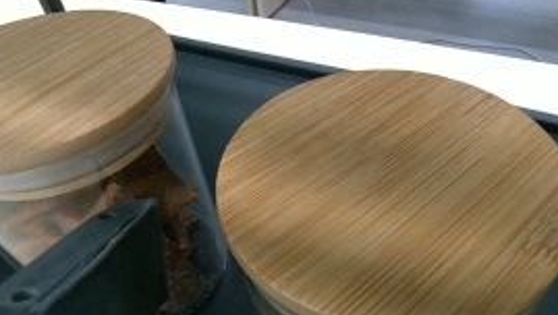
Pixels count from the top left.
Query: Need the camera-distance difference: the point at (550, 30) minus the point at (104, 173). Tell me briefly.
Result: Around 1.471 meters, I think.
Query: How far away does the point at (322, 7) sit from the point where this was shot? Tell me briefly.
Result: That's 1.823 meters.
Query: Which is closer to the camera if you compare the point at (382, 133) and the point at (301, 301)? Tell me briefly.
Result: Pretty sure it's the point at (301, 301).
Query: Tell me the distance from the viewpoint to the point at (137, 307). Tell me briefly.
Result: The depth is 0.075 meters.
